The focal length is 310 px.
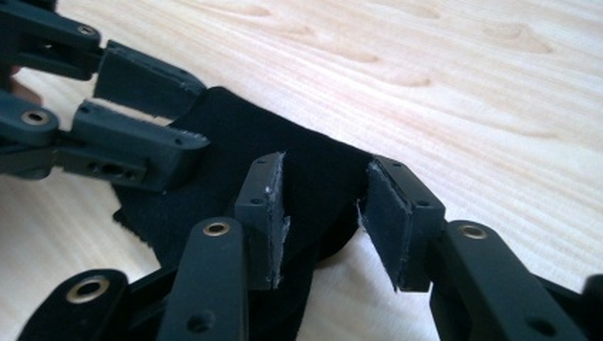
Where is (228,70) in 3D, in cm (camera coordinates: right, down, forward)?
(-4.3, -6.0, 18.5)

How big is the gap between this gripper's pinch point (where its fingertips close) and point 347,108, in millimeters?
67

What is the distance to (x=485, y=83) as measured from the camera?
16.8 cm

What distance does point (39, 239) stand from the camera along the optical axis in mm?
137

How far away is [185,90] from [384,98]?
3.96 inches

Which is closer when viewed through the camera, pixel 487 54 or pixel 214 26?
pixel 487 54

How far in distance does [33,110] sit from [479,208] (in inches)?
6.26

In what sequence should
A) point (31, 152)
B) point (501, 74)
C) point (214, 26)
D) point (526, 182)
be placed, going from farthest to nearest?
point (214, 26)
point (501, 74)
point (526, 182)
point (31, 152)

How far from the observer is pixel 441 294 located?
67 millimetres

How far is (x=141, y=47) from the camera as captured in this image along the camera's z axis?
0.201m

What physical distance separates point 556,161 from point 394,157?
0.073 m

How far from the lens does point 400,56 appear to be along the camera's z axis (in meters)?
0.182

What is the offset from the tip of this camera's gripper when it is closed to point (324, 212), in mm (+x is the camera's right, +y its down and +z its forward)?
(-2, 6, -22)

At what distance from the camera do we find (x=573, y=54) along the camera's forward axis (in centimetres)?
17.4

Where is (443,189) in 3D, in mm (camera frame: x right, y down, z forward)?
(63, 9, 137)

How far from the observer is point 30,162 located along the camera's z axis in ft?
0.265

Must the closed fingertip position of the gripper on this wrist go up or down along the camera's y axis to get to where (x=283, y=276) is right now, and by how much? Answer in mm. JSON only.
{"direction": "down", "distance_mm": 22}

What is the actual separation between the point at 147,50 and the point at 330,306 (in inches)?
7.44

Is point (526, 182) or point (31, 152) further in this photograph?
point (526, 182)

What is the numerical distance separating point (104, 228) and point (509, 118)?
0.201 m

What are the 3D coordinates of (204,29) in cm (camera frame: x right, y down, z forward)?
(-6.5, -9.5, 20.7)

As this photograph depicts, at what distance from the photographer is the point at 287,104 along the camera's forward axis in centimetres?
16.8

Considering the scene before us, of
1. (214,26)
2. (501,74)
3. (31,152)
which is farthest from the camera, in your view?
(214,26)

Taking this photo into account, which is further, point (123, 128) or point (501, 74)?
point (501, 74)

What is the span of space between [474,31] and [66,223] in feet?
0.807

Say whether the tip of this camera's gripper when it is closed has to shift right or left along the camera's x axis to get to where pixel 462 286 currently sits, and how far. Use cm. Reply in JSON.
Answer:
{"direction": "right", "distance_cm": 2.1}

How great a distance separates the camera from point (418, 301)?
0.115 m
